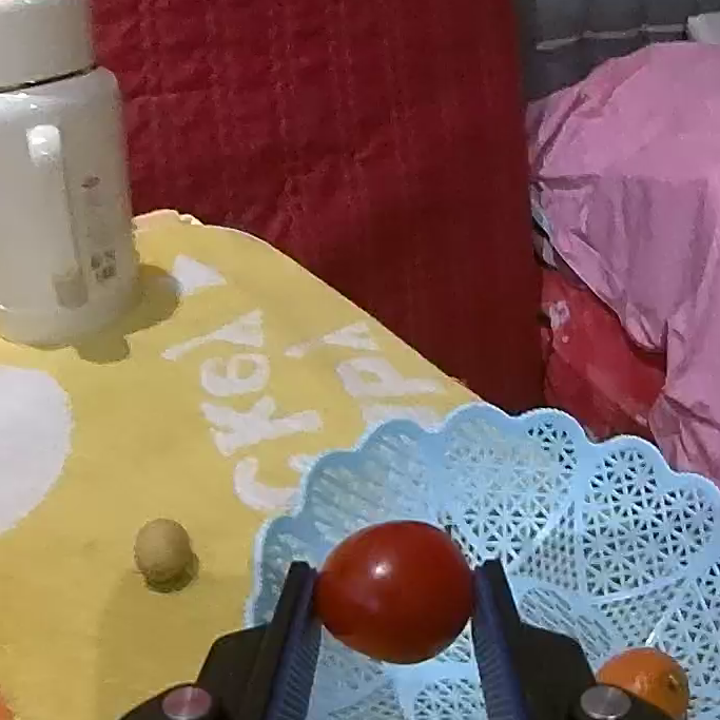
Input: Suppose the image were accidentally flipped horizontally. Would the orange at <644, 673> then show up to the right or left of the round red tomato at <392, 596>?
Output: Left
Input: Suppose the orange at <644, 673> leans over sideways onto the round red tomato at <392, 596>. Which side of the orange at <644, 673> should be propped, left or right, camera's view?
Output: Left
